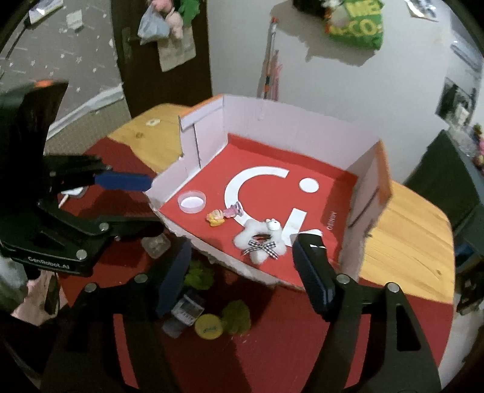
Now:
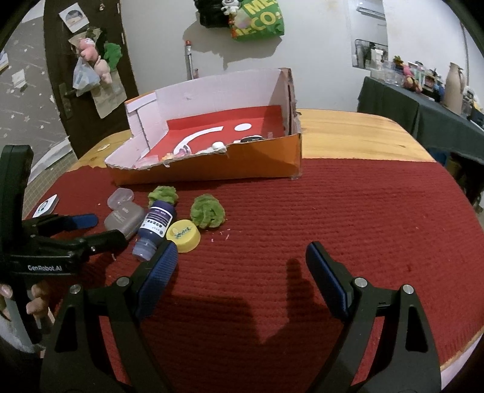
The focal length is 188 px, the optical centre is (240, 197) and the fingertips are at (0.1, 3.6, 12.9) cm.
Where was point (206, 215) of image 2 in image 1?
[234, 328]
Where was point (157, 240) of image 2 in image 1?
[184, 327]
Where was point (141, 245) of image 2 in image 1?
[170, 326]
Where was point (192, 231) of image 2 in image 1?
[218, 332]
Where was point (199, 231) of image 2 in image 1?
[224, 334]
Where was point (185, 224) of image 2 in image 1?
[213, 322]
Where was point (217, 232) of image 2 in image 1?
[239, 335]
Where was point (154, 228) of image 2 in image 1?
[184, 319]
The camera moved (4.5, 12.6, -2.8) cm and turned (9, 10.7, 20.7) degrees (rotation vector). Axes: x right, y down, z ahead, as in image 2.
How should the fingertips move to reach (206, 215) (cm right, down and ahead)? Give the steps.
Same point in image 1: (234, 328)
Lens distortion: too large to triangulate
Depth: about 14.8 cm
Right of the camera = (x - centre x) * depth / focal length = (206 - 240) * 14.8 / 188 = -2.7 cm
Down from the camera = (y - centre y) * depth / focal length = (215 - 197) * 14.8 / 188 = 1.4 cm
From the fingertips = (right, down, depth) - fingertips = (-2.7, 1.4, 14.8) - (0.1, 3.6, 12.9) = (-2.8, -2.2, 1.9) cm
Would the fingertips close on that exact spot? no
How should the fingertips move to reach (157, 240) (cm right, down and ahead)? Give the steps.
Same point in image 1: (184, 327)
Lens distortion: too large to triangulate
Depth: about 14.6 cm
Right of the camera: about -7.1 cm
Down from the camera: about 3.7 cm
From the fingertips = (right, down, depth) - fingertips = (-7.1, 3.7, 14.6) - (0.1, 3.6, 12.9) = (-7.2, 0.1, 1.7) cm
Would the fingertips close on that exact spot? no
